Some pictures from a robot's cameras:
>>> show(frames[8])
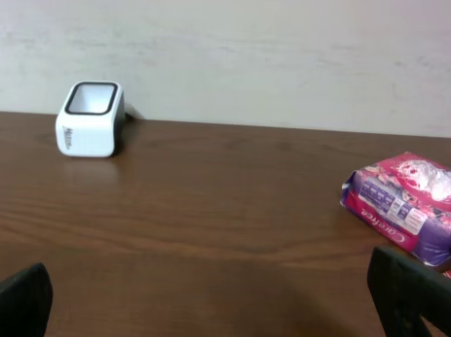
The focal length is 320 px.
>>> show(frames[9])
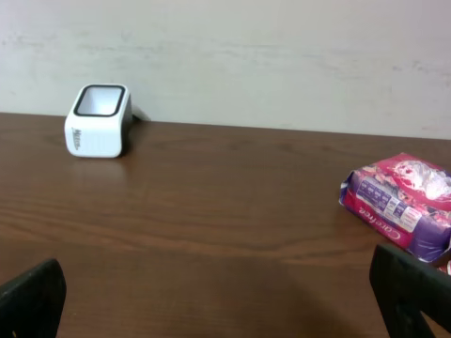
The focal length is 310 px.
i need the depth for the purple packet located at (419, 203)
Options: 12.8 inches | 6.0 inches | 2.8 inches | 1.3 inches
12.8 inches
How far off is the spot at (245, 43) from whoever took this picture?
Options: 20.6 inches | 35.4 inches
20.6 inches
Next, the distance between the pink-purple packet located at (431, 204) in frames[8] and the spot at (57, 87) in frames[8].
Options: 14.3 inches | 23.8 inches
23.8 inches
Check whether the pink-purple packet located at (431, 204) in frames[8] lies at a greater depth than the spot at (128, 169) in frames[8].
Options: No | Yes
No
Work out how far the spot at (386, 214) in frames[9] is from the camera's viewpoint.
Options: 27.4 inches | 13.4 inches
13.4 inches
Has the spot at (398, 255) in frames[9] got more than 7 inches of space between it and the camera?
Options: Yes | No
No
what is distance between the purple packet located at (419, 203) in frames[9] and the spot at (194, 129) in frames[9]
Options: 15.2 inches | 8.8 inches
15.2 inches
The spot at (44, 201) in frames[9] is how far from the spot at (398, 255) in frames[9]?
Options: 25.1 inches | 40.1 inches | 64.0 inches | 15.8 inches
15.8 inches
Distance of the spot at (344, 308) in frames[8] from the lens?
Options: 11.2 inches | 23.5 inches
11.2 inches
